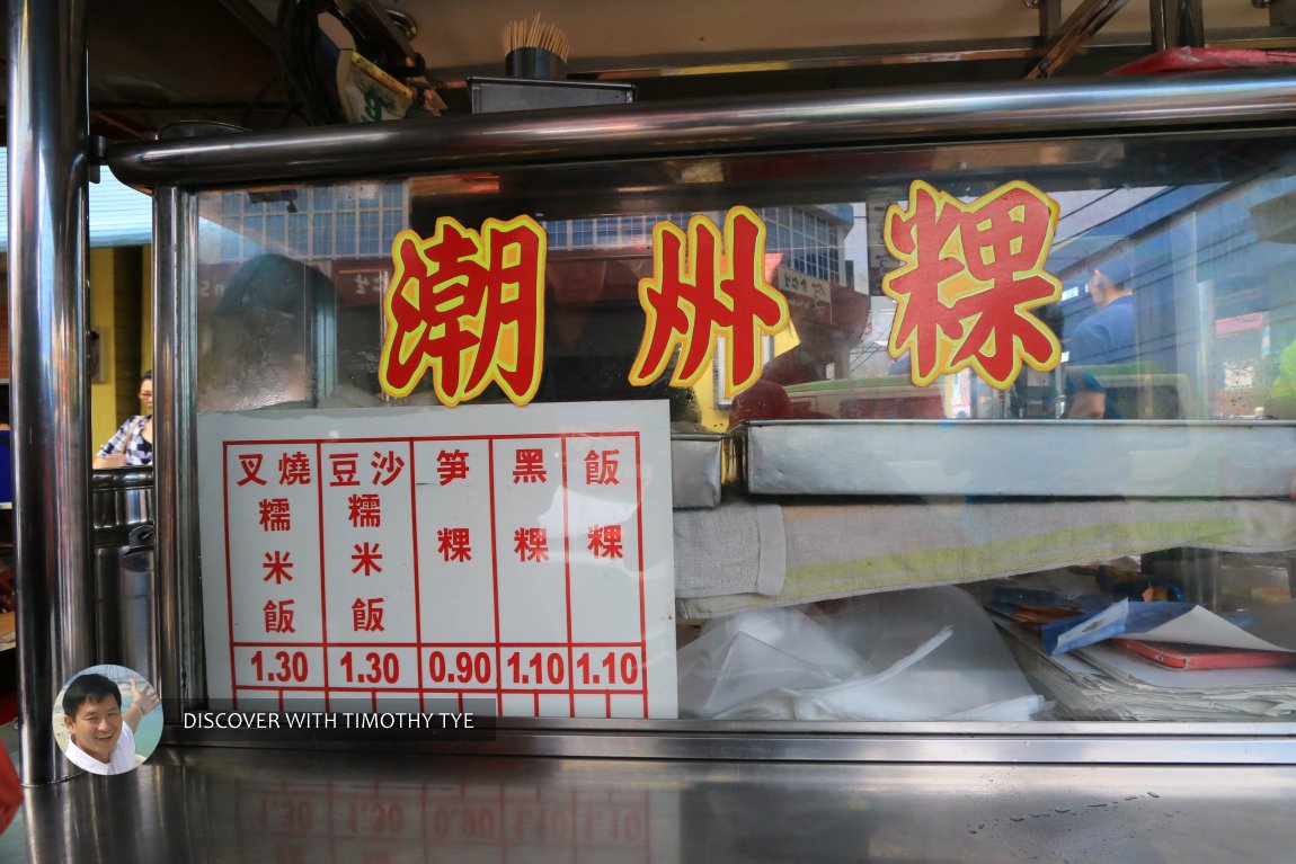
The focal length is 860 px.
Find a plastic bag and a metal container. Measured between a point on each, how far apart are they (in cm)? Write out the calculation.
Plastic bag: pixel (858, 662), depth ~ 82.0 cm
Metal container: pixel (124, 569), depth ~ 80.8 cm
Offset across the image ~ 69.8 cm
Depth offset = 82.0 - 80.8 = 1.2 cm
Straight-line distance = sqrt(offset across the image**2 + depth offset**2) = sqrt(69.8**2 + 1.2**2) = 69.8 cm
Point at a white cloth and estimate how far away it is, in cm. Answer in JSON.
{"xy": [730, 551], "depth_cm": 78.0}
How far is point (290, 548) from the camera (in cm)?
79.1
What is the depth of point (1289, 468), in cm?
76.1
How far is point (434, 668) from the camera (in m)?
0.775
